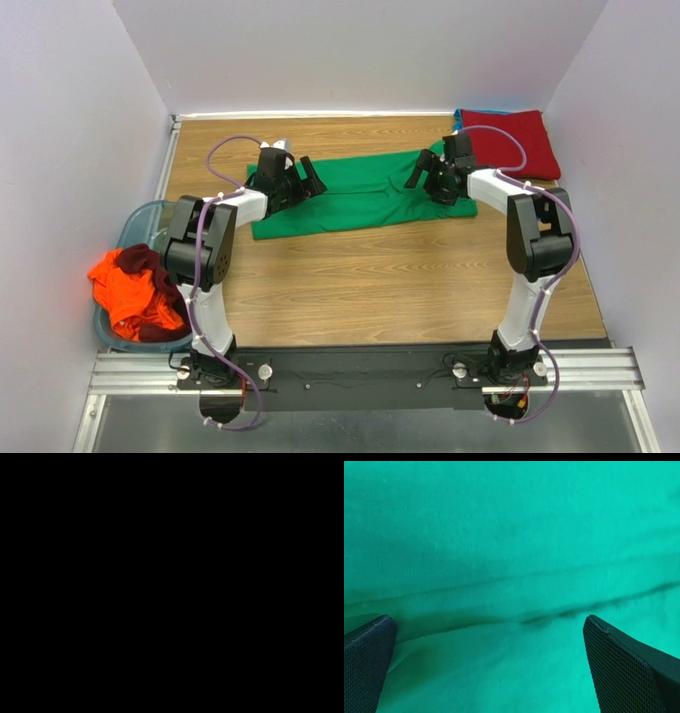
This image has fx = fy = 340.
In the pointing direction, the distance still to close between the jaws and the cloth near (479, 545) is 4.1 cm.
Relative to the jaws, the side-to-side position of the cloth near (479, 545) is 0.5 cm to the left.
